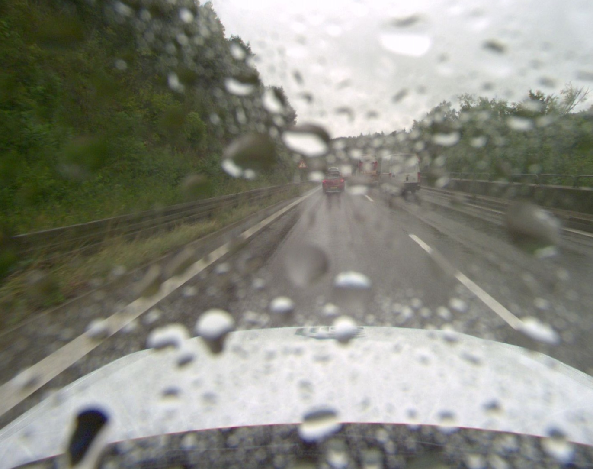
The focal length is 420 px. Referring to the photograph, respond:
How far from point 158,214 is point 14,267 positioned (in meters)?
4.14

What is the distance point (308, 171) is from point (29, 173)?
39.9m

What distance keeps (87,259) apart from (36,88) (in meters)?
8.94

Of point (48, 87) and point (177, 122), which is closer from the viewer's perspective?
point (48, 87)

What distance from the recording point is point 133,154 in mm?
15786

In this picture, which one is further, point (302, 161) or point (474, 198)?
point (302, 161)

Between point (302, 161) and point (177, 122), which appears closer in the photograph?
point (177, 122)

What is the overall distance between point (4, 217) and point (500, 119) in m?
30.1

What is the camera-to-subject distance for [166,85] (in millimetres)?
28285

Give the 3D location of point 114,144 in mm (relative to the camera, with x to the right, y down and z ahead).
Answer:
(-6594, -3279, 15445)

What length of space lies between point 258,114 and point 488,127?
34.7m

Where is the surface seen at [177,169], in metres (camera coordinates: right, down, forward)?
(-5.19, -2.86, 18.57)

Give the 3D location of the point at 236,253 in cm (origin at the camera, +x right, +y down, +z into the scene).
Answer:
(-109, 31, 811)

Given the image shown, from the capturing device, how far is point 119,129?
52.1 ft

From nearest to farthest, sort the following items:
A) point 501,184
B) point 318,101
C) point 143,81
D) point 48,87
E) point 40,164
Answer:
point 40,164 → point 48,87 → point 501,184 → point 143,81 → point 318,101

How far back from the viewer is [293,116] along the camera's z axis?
4767 centimetres

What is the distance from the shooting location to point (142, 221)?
8.05m

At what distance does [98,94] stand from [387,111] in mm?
38271

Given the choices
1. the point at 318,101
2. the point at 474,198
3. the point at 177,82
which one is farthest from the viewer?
the point at 318,101

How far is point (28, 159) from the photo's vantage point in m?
10.6

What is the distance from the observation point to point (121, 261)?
6.48 meters

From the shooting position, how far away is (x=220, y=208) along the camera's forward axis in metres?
12.8

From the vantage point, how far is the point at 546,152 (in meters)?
21.1
